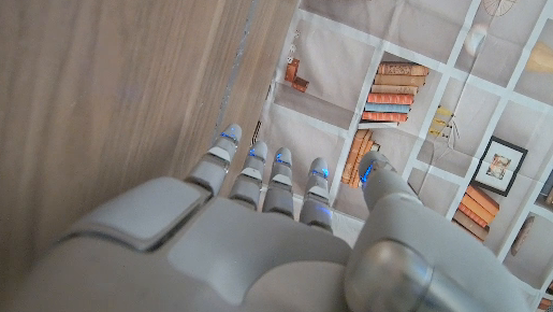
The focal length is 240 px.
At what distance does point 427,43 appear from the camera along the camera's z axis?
1.616 ft

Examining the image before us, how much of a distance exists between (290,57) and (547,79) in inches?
21.97

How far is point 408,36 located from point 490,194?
39.9 centimetres

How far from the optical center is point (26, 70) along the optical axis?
91 millimetres

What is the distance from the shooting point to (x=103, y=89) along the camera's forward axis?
0.125 meters

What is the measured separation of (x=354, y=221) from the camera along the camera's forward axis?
1.925 ft

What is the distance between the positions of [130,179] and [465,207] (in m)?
0.687

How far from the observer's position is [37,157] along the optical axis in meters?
0.105

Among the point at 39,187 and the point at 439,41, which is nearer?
the point at 39,187

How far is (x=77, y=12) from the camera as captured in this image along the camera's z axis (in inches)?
3.94

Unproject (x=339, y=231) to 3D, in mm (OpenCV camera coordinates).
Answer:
(164, 178, 597)

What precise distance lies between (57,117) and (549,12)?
2.563 ft

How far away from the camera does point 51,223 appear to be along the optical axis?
12.3cm

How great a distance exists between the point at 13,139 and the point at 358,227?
60.5cm

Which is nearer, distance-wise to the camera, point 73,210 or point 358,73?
point 73,210

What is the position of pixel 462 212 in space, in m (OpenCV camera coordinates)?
(0.459, 0.128, 0.555)

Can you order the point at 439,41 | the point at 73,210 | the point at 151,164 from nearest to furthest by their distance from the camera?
the point at 73,210 → the point at 151,164 → the point at 439,41

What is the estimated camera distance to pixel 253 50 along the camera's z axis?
13.21 inches

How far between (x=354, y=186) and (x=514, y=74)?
1.340 feet

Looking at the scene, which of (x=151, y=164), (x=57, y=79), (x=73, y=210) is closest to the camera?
(x=57, y=79)

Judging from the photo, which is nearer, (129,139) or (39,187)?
(39,187)

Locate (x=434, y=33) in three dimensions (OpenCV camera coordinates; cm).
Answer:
(33.8, -24.1, 48.7)

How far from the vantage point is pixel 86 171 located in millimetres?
133
